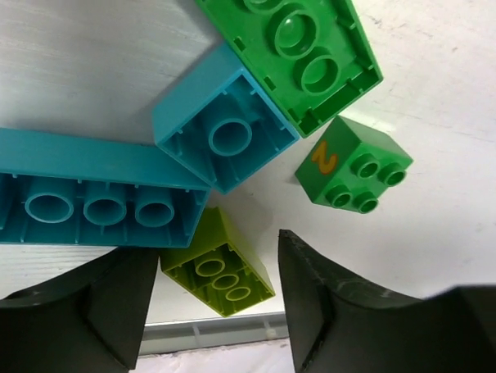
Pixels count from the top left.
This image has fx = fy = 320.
Input: What's the sideways correction so the jaws line up with the green brick near x=357, y=161? Write numbers in words.
Output: five centimetres to the right
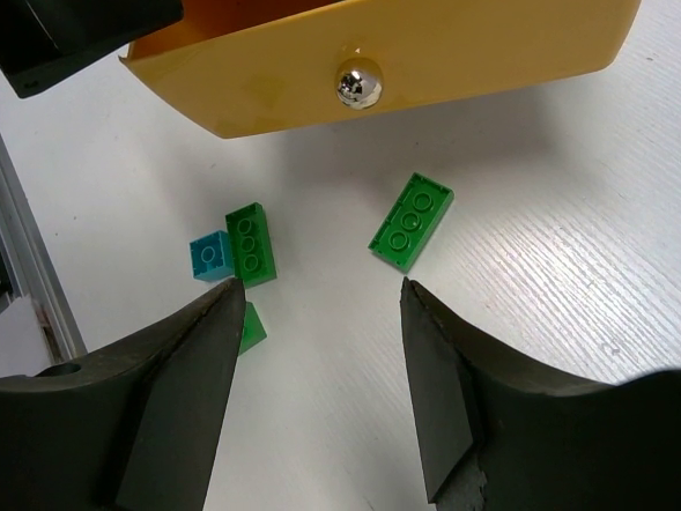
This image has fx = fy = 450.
Input: What's the sideways correction so the jaws line up with the small green brick near x=419, y=209? Write numbers in words.
Output: six centimetres to the right
